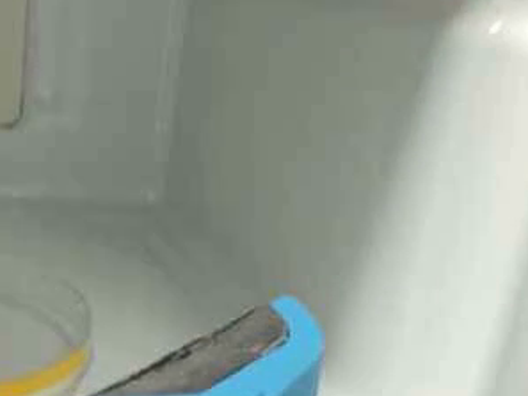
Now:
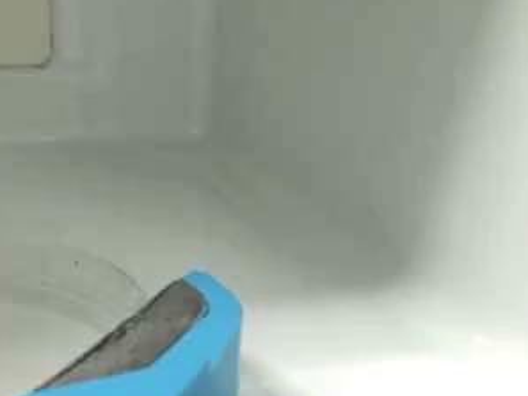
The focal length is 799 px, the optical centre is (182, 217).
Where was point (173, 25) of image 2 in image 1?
[136, 99]
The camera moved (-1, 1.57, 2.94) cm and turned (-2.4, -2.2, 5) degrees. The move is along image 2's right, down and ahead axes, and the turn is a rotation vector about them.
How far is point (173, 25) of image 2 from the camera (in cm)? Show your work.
In image 1: (136, 99)
Lens distortion: small
With the camera's turn undone = (136, 99) rotated by (2.4, 2.2, -5) degrees = (155, 68)
Disparity in y = 68 − 25 = 43 px
Pixels from centre = 68 − 217 = -149 px
Depth = (focal length × move down − pixels from centre × move ahead) ÷ disparity = (799 × 1.57 − (-149) × 2.94) ÷ 43 = (1254.43 − (-438.06)) ÷ 43 = 1692.49 ÷ 43 = 39.4 cm
